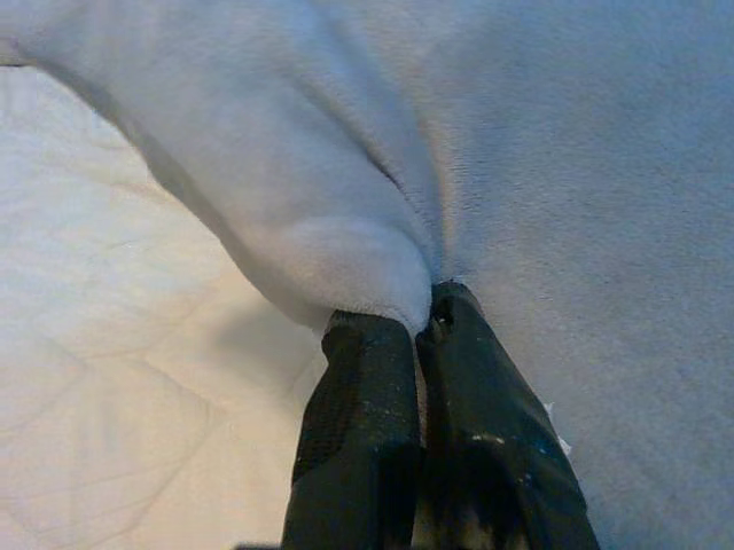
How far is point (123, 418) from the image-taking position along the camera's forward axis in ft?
0.998

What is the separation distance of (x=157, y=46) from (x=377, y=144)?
5.7cm

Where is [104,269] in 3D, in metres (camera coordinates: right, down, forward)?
(-0.236, -0.006, 0.416)

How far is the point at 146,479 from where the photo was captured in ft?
0.901

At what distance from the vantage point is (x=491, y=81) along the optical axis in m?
0.094

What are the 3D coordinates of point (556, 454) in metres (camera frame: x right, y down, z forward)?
(0.024, 0.023, 0.061)

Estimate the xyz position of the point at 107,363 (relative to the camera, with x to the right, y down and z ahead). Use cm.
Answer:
(-19.0, 6.3, 33.8)

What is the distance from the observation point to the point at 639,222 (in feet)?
0.292

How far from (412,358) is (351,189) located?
3.6 cm

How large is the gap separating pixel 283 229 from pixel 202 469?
24.1 centimetres

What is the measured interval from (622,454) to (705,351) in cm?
2.3

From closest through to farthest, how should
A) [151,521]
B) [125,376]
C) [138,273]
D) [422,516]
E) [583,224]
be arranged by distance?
[422,516] < [583,224] < [151,521] < [125,376] < [138,273]

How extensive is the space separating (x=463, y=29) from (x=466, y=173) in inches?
1.13

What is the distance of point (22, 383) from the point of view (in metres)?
0.329

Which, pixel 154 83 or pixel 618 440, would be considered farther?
pixel 154 83

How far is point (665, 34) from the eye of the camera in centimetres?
8.8

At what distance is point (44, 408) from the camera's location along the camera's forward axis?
1.028ft

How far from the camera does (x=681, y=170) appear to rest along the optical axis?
0.088m

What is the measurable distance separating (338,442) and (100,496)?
0.281 meters

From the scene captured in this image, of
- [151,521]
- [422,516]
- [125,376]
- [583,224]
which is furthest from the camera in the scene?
[125,376]

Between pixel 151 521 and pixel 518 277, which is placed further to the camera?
pixel 151 521

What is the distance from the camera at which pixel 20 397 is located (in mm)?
321

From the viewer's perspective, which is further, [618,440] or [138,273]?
[138,273]
